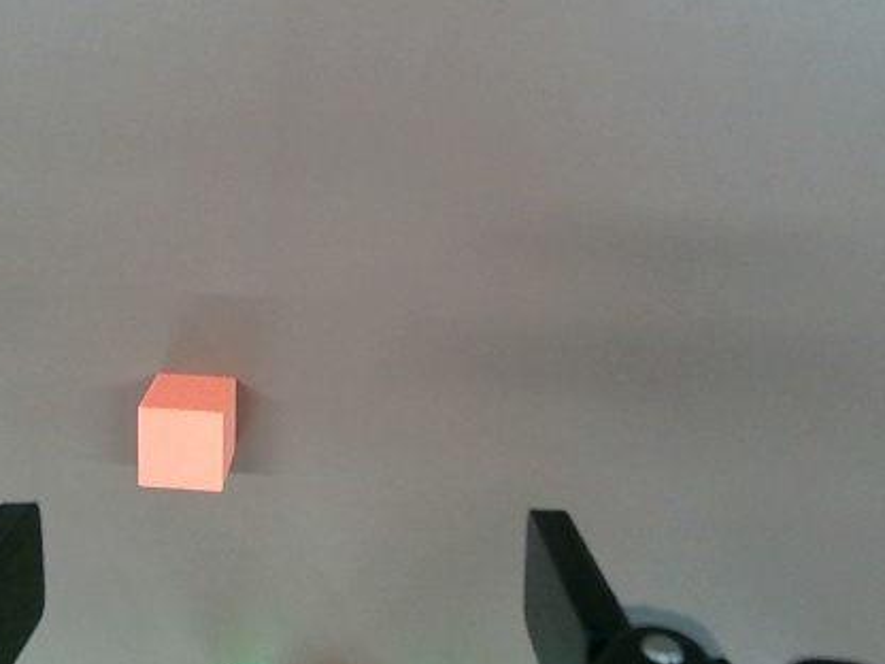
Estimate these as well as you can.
Query: What depth does the camera see the orange block seen at column 186, row 413 at?
Result: 57.6 cm, roughly.
Query: What side-to-side motion aligns the claw with the orange block seen at column 186, row 413?
Result: 9.7 cm to the left, more or less.
